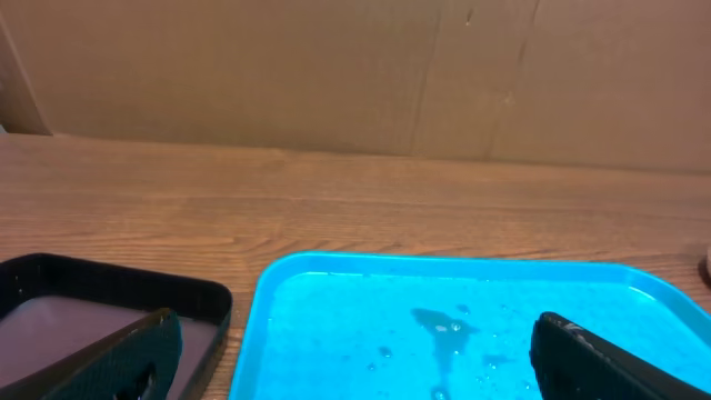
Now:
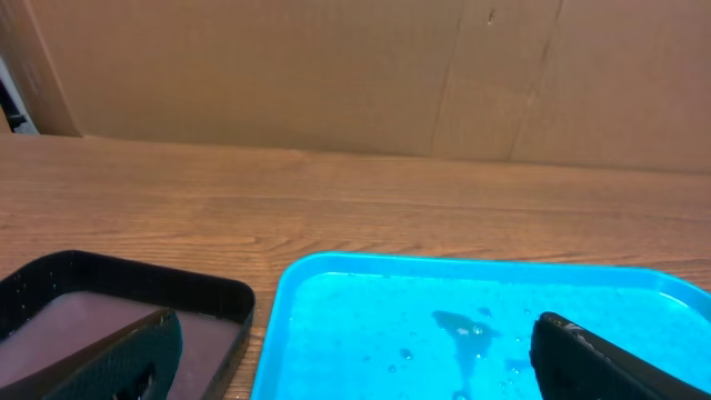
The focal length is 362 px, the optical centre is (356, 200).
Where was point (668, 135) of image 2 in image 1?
[638, 134]
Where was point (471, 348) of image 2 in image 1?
[449, 345]
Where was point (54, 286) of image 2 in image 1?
[21, 290]
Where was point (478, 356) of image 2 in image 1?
[456, 352]
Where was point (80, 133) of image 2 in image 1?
[50, 132]
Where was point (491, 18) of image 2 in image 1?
[469, 19]
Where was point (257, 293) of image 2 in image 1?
[234, 294]
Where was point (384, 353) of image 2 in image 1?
[364, 352]
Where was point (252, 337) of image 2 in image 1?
[230, 338]
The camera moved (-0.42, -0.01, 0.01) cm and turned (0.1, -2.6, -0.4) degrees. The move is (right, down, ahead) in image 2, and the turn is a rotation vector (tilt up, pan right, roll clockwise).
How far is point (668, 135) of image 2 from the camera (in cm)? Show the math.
Match in image 1: (638, 134)
Lens distortion: small
Corrected for the turn = (638, 134) rotated by (-0.1, 2.6, 0.4) degrees = (666, 134)
Disparity in x = 666 - 668 = -2 px, too small to triangulate
Estimated depth ≈ 60.2 cm
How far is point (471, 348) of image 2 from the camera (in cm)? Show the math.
Match in image 1: (449, 345)
Lens distortion: small
Corrected for the turn = (449, 345) rotated by (-0.1, 2.6, 0.4) degrees = (466, 348)
Disparity in x = 466 - 471 = -5 px, too small to triangulate
Estimated depth ≈ 28.6 cm
